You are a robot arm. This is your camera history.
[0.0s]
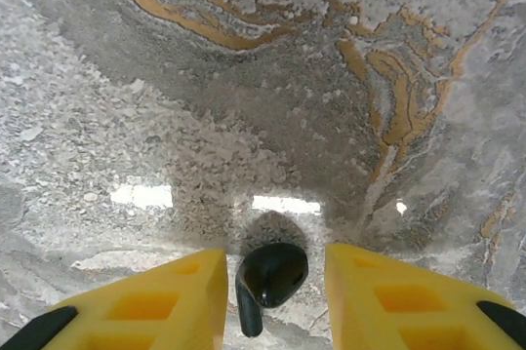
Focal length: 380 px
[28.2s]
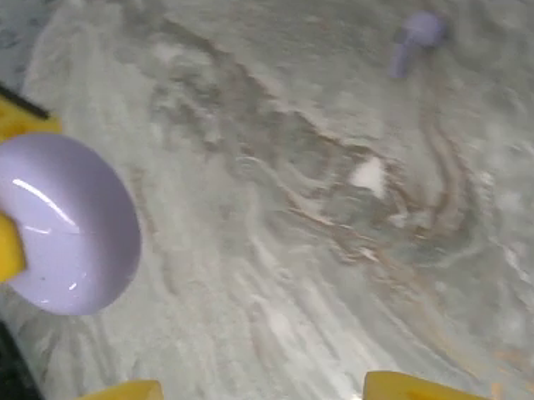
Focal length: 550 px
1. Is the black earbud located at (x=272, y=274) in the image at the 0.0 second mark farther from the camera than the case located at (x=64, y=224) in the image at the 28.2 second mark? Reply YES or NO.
NO.
